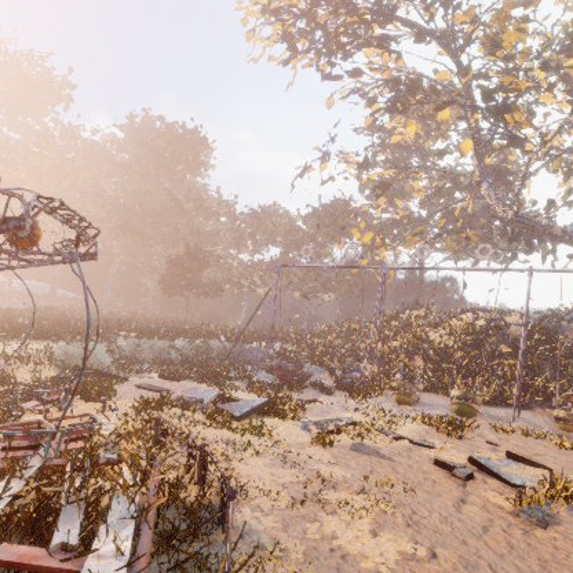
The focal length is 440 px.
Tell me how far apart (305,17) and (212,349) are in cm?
2205

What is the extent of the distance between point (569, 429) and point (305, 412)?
10145mm

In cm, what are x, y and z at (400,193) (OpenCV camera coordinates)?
(1243, -1004, 5054)

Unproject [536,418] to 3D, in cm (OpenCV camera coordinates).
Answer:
(1115, 599, 1993)

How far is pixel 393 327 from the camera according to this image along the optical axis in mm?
36183

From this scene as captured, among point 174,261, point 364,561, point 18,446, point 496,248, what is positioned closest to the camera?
point 18,446

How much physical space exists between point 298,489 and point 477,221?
49632 mm

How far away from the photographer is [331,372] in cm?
2606

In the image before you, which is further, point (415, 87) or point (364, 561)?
point (415, 87)

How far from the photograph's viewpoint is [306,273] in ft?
193

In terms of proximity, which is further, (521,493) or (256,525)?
(521,493)

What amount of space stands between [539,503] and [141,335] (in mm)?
24022

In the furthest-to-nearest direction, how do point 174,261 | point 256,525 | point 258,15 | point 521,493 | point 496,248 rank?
point 496,248 → point 174,261 → point 258,15 → point 521,493 → point 256,525

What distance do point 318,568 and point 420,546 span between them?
5.72ft

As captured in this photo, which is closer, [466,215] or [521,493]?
[521,493]

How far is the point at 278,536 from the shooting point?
5.90 meters

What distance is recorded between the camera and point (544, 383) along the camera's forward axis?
22134mm

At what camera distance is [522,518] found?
27.0 feet

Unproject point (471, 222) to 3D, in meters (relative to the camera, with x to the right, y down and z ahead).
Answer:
(20.35, -6.82, 50.61)

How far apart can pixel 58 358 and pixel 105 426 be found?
39.8ft

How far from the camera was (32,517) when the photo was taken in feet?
17.7

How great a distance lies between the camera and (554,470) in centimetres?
1164

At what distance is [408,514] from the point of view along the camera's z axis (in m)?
7.16
